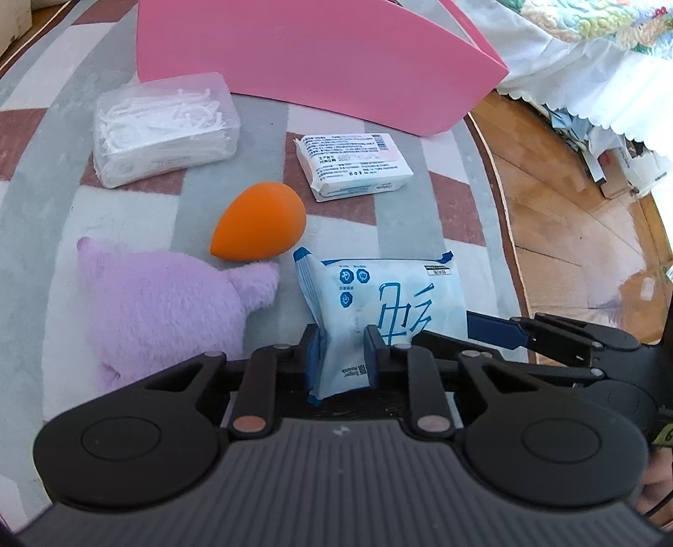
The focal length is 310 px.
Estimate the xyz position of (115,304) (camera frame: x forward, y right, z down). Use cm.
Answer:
(10.3, -9.0, 1.8)

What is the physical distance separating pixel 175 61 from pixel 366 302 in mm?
204

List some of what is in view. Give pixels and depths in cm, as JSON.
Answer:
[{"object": "purple plush toy", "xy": [160, 303], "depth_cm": 11.0}, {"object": "pink box", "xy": [316, 63], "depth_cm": 19.2}, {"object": "light blue wet wipes pack", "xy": [400, 295], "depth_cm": 16.8}, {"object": "small white tissue pack", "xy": [353, 164], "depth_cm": 20.0}, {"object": "orange egg-shaped sponge", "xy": [261, 221], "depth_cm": 15.0}]

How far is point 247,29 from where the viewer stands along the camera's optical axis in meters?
0.156

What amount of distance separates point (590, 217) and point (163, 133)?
715 millimetres

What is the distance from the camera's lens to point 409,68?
0.201 metres

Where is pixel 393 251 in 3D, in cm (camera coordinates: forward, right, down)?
(21.8, 3.8, -0.7)

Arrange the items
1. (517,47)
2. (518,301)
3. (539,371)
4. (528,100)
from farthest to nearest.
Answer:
(528,100) → (517,47) → (518,301) → (539,371)

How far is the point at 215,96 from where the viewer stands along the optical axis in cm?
16.8

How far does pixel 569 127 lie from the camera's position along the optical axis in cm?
52.6

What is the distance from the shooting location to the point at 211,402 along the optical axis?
7.5 centimetres

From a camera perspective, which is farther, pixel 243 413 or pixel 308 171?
pixel 308 171

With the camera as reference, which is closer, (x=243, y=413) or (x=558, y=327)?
(x=243, y=413)

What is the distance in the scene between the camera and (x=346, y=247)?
0.663ft

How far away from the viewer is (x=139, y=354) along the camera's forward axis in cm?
9.9

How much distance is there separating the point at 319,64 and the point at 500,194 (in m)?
0.240

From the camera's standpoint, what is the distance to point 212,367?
8.4 centimetres

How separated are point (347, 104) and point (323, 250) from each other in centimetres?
13.0
